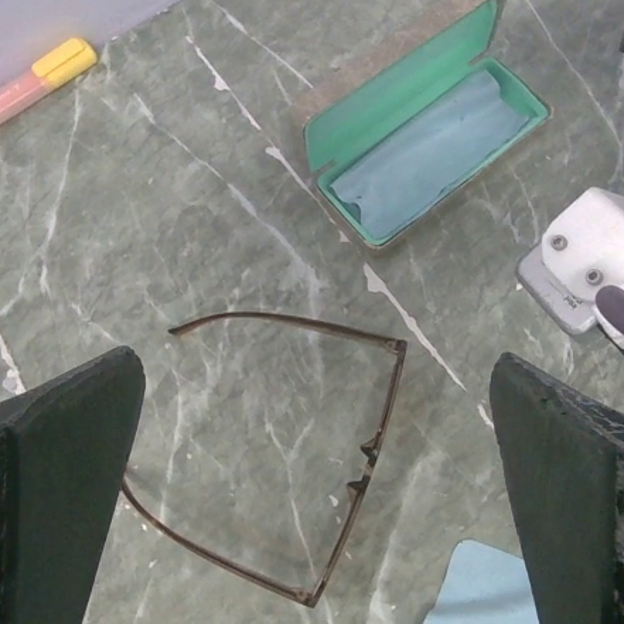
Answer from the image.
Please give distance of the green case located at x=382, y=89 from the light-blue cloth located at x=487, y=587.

298 millimetres

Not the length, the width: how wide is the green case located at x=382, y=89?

104 millimetres

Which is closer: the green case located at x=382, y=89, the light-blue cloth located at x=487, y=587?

The light-blue cloth

